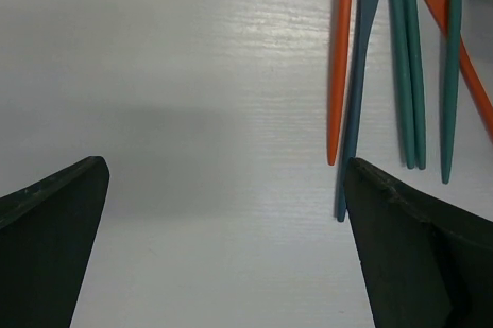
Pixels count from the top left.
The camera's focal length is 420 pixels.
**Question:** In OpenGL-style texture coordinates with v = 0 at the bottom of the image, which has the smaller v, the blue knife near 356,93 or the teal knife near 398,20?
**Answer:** The blue knife.

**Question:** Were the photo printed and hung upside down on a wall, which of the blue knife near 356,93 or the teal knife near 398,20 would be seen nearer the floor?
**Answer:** The teal knife.

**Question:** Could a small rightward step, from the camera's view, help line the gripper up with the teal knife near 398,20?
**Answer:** Yes.

